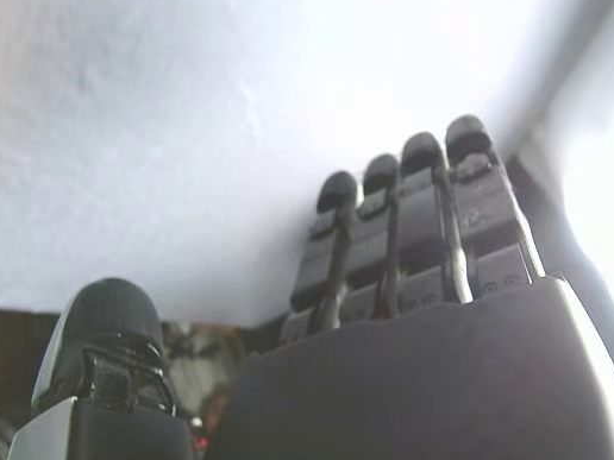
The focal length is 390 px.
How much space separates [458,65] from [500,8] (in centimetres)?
5.1

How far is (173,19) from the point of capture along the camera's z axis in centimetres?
19.6

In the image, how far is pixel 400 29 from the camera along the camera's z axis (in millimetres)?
264

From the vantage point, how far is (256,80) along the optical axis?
253mm

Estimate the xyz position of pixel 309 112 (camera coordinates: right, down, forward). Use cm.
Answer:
(0.3, -8.7, 30.1)

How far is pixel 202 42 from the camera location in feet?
0.70

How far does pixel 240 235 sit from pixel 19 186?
0.21 metres

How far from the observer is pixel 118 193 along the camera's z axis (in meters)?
0.29

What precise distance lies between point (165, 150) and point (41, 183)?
0.243 feet

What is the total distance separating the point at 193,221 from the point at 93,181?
10.3 centimetres

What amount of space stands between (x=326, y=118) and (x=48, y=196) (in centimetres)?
19.8

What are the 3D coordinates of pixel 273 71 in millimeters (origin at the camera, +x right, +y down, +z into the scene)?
(-20, -97, 252)

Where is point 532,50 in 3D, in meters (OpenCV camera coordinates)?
(0.211, -0.168, 0.361)

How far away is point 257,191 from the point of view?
1.199 ft

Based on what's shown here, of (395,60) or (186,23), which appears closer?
(186,23)

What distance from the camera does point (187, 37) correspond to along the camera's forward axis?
8.17 inches

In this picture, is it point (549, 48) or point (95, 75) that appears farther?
point (549, 48)

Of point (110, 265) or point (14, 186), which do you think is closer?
point (14, 186)

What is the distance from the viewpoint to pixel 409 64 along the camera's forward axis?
302mm

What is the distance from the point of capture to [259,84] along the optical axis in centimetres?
25.7

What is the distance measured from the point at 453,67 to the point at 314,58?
0.14m
